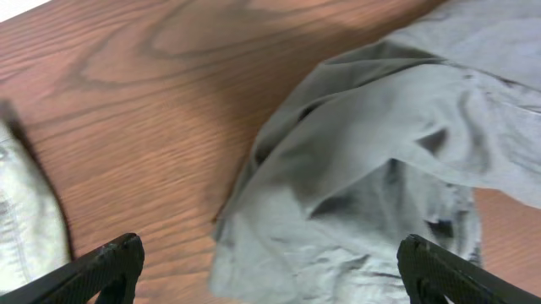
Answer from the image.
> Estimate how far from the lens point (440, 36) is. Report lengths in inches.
9.1
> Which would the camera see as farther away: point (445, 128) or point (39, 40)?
point (39, 40)
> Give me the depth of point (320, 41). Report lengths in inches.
11.7
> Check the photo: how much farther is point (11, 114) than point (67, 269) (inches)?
9.3
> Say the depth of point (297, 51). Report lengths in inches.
11.7
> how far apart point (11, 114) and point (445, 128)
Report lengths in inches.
16.7
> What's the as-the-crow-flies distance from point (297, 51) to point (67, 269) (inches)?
11.0
